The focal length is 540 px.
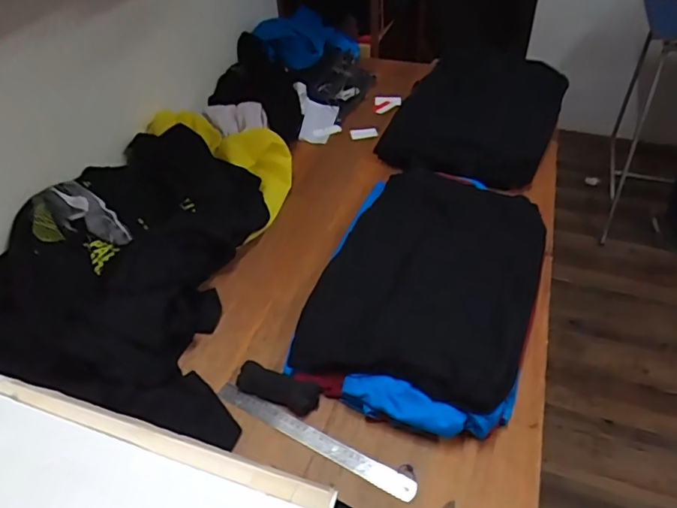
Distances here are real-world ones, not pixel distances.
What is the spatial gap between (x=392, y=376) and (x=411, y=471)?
0.130 metres

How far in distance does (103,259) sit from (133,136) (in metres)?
0.344

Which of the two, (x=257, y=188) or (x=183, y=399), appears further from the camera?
(x=257, y=188)

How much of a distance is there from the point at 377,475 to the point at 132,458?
0.328 metres

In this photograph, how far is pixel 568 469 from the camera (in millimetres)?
1520

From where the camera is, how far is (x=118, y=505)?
21.69 inches

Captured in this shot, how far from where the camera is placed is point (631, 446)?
5.210 ft

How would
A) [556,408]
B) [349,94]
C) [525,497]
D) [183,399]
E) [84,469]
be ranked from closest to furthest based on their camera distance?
[84,469], [525,497], [183,399], [349,94], [556,408]

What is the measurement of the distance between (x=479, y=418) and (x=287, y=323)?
0.351 m

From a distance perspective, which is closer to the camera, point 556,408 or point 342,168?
point 342,168

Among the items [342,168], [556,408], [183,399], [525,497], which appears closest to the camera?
[525,497]

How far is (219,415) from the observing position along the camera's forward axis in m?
0.795

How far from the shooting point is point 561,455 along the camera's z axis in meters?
1.549

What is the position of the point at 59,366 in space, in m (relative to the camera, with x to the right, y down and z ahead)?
(-0.398, 0.160, 0.766)

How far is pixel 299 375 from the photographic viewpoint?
82.6 centimetres

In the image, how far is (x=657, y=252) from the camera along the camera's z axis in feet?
6.969

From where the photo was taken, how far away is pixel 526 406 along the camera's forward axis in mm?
808

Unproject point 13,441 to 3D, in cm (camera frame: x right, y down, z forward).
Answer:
(-35.8, 20.6, 59.1)

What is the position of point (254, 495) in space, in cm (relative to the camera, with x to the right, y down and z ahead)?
(-8.7, 25.0, 55.5)

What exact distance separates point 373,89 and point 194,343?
0.877m

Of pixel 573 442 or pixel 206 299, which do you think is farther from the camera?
pixel 573 442

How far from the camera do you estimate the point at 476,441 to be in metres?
0.766

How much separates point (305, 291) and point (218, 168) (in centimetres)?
33.2
